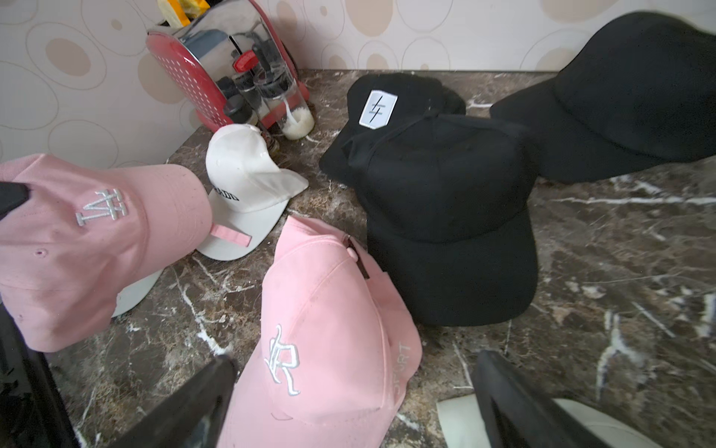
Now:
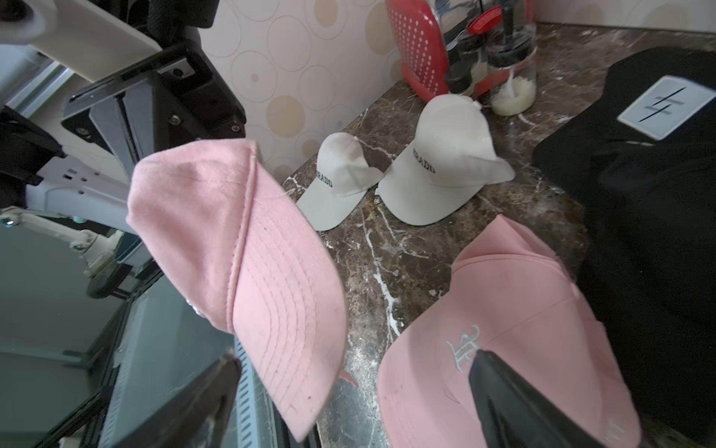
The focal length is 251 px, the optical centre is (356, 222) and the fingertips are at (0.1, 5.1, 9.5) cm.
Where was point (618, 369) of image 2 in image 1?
[402, 302]
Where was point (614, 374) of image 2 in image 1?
[399, 307]
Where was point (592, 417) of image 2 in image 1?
[380, 349]
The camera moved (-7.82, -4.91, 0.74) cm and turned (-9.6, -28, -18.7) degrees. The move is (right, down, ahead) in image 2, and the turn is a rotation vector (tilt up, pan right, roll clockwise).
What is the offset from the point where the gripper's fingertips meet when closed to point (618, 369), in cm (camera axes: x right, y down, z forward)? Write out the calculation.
In image 1: (402, 302)
Lens distortion: small
With the camera's turn undone = (402, 302) rotated by (9.6, 28, 18.7) degrees = (516, 304)
Shift in x = 516 - 618 = -102 px
Pixels from centre = 516 - 356 = 160 px
Depth = (focal length × move right - pixels from centre × move ahead) / shift = (251 × (-7.82) - 160 × 0.74) / (-102) = (-1962.82 - 118.4) / (-102) = -2081.22 / (-102) = 20.4 cm
Right of the camera ≈ 21.4 cm
Down from the camera ≈ 11.2 cm
From the fingertips = (right, down, depth) - fingertips = (21.4, 11.2, 20.4) - (0.1, 5.1, 9.5) = (21.3, 6.1, 10.9) cm
Would closing now pinch that exact spot? no
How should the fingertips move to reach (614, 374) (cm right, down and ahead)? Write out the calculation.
In image 1: (399, 307)
Lens distortion: small
With the camera's turn undone = (399, 307) rotated by (9.6, 28, 18.7) degrees = (510, 307)
Shift in x = 510 - 614 = -104 px
Pixels from centre = 510 - 356 = 154 px
Depth = (focal length × move right - pixels from centre × move ahead) / shift = (251 × (-7.82) - 154 × 0.74) / (-104) = (-1962.82 - 113.96) / (-104) = -2076.78 / (-104) = 20.0 cm
Right of the camera ≈ 20.6 cm
Down from the camera ≈ 11.4 cm
From the fingertips = (right, down, depth) - fingertips = (20.6, 11.4, 20.0) - (0.1, 5.1, 9.5) = (20.5, 6.3, 10.5) cm
Would closing now pinch that exact spot? no
